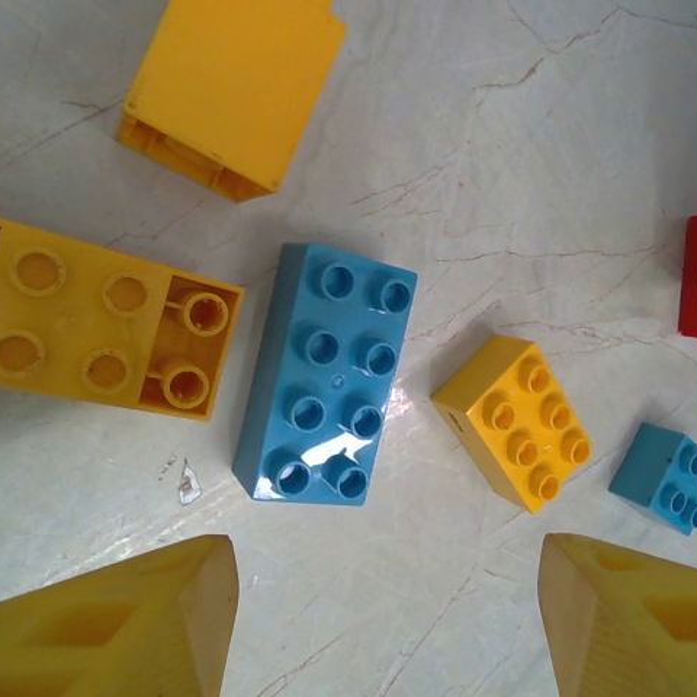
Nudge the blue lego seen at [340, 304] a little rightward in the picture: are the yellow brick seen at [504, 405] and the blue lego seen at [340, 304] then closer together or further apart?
closer together
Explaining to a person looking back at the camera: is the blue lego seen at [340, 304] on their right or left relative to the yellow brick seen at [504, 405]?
right
